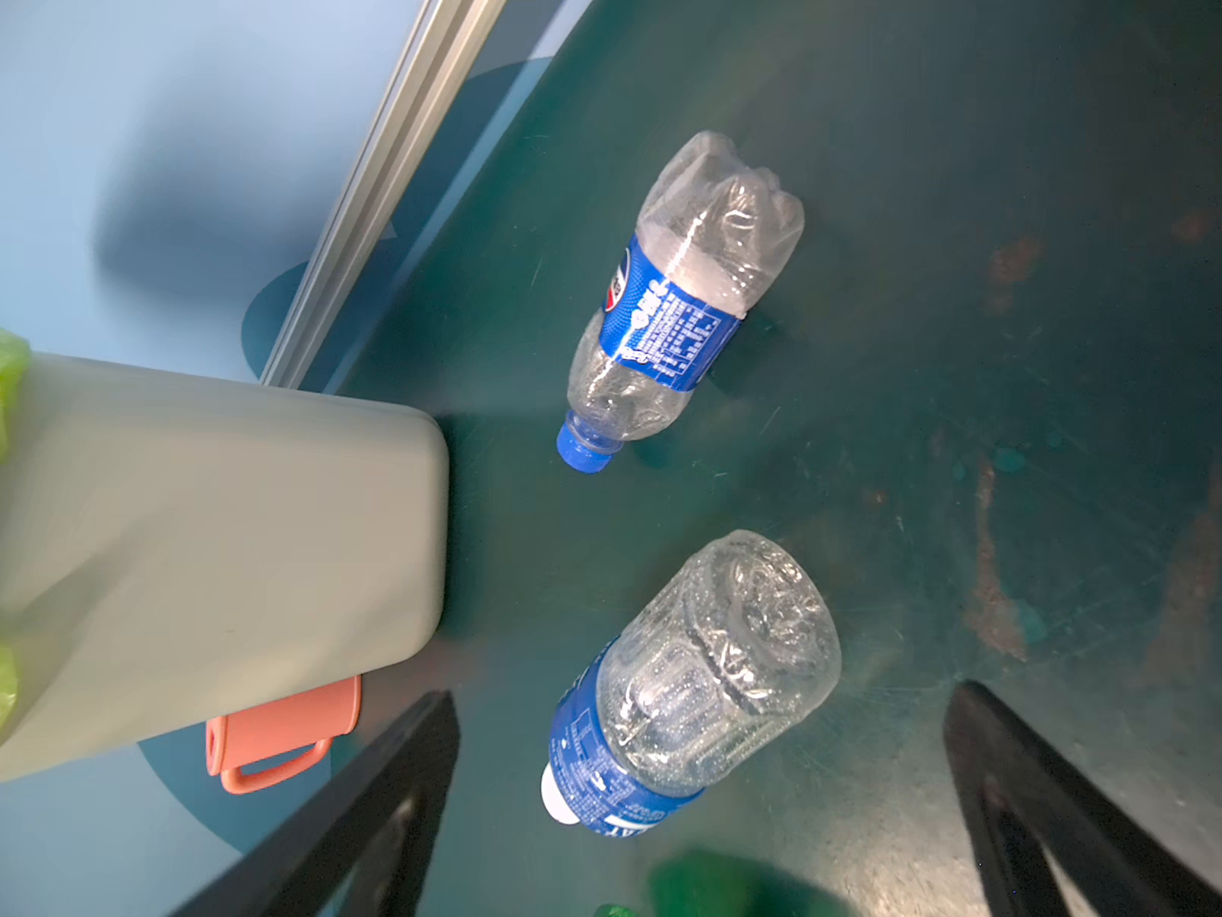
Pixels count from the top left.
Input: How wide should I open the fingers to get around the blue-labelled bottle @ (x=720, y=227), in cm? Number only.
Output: 5.2
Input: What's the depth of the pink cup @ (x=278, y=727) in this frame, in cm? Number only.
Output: 51.9
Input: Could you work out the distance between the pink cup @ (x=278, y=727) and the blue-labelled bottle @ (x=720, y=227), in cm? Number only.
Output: 64.5
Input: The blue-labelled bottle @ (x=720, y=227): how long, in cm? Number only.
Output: 15.4
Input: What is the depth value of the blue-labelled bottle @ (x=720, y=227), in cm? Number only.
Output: 19.0
